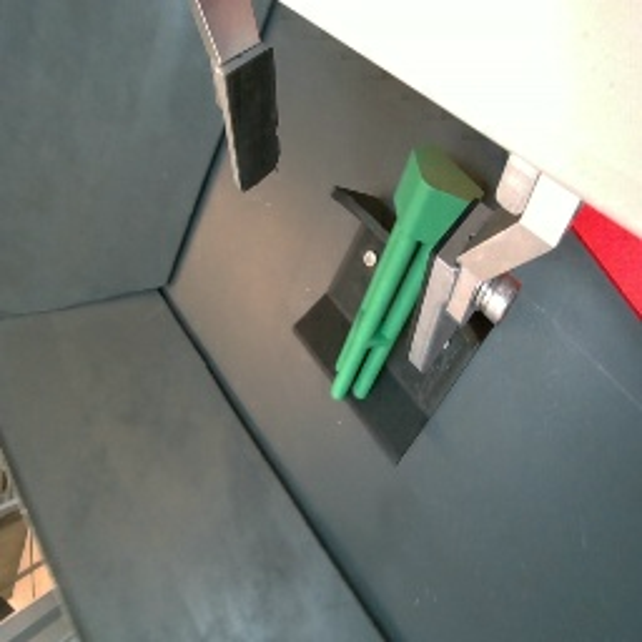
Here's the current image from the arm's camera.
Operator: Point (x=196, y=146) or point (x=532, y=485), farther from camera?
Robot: Point (x=196, y=146).
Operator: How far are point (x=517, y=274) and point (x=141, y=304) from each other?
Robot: 15.8 in.
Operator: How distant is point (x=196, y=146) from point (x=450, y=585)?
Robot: 15.3 in.
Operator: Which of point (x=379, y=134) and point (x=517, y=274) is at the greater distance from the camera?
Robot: Point (x=379, y=134).
